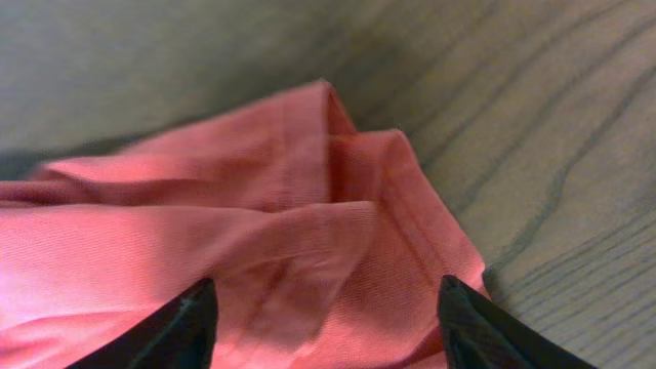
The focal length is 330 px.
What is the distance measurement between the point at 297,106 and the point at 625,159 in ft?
0.391

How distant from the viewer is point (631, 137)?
0.389 feet

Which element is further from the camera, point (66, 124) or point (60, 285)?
point (66, 124)

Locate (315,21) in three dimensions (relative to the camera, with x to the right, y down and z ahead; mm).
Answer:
(-4, -63, 128)

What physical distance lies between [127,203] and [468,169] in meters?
0.120

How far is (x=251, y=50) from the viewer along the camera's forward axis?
12.9 cm

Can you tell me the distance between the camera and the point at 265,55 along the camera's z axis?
0.423 feet

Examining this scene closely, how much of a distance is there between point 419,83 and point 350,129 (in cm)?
3.2

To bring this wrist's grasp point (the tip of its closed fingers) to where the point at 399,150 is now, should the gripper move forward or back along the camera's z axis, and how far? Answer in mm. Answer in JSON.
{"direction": "forward", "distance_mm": 23}

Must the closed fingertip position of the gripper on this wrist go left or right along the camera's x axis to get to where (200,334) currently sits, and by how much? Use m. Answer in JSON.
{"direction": "left", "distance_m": 0.031}

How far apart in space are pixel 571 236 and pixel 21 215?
0.598 ft

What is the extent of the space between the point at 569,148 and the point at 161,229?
0.142m

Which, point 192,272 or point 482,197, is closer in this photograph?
point 192,272

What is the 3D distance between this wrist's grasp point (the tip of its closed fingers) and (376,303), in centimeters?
2.0

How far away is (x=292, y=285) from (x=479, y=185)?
76mm

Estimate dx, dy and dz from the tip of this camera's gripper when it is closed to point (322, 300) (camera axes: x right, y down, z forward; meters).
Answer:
(-0.001, 0.002, 0.008)

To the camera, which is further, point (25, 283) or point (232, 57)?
point (232, 57)

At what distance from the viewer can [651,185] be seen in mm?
117

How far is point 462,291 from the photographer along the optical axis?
0.268 feet

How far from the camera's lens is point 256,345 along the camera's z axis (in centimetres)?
10.3

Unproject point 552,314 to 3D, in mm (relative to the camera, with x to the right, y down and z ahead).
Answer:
(81, 47, 117)

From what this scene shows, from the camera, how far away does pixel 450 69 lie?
0.124m

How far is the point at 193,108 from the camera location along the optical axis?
0.425ft

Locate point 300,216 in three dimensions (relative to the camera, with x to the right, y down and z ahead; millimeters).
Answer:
(-7, 10, 102)

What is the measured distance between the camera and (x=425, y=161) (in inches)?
4.84
